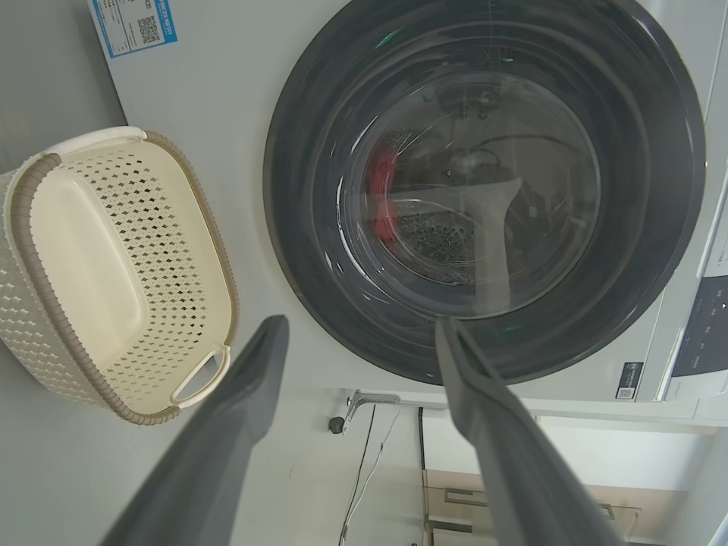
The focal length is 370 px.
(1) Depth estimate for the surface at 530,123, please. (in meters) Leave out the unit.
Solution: 0.410
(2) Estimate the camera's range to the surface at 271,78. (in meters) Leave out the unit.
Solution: 0.412
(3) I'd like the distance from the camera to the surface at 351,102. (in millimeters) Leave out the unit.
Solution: 406
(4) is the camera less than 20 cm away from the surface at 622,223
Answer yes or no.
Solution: No.
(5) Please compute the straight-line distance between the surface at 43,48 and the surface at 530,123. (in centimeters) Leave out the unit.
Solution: 57.2
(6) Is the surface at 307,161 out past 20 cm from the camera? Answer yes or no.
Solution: Yes.
